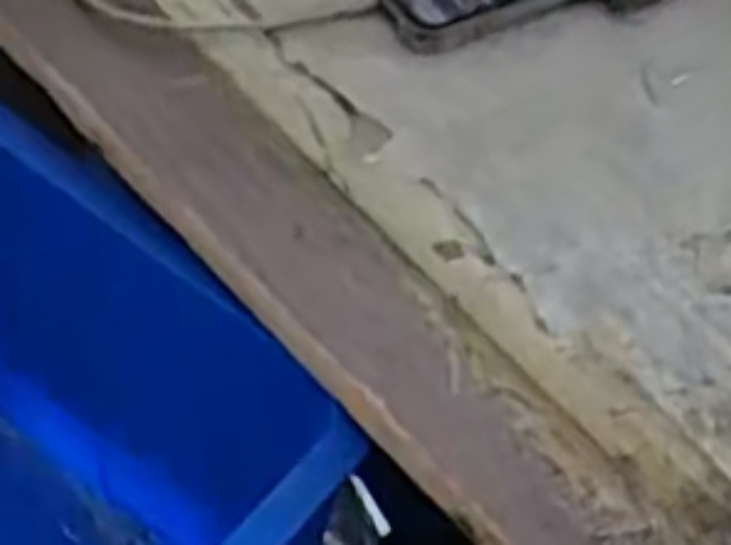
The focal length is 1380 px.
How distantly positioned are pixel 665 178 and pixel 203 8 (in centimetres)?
20.5

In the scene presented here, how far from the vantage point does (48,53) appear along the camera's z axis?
1.890 ft

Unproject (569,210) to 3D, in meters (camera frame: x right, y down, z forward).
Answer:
(0.081, -0.024, 0.551)

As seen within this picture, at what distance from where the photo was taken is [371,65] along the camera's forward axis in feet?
1.894

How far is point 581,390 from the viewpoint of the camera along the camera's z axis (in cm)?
50.9

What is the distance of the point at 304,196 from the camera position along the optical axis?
54.3 cm

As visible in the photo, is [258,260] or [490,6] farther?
[490,6]

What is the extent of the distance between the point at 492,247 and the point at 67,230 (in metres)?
0.180

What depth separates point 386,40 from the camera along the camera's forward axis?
58.5cm

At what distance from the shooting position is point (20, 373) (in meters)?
0.709

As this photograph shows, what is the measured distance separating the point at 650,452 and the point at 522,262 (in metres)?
0.089

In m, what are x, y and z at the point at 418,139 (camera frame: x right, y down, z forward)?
(0.021, -0.054, 0.560)

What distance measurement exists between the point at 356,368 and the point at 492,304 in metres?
0.061

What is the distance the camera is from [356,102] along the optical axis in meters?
0.567

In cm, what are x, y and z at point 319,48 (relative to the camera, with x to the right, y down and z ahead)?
(-1.9, -9.4, 58.1)

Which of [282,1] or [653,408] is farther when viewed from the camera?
[282,1]

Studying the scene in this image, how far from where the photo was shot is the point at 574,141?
0.574 metres

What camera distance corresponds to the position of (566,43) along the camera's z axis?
604 millimetres

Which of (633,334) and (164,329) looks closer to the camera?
(633,334)

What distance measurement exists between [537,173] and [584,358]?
0.086 metres

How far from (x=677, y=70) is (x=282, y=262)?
0.202m
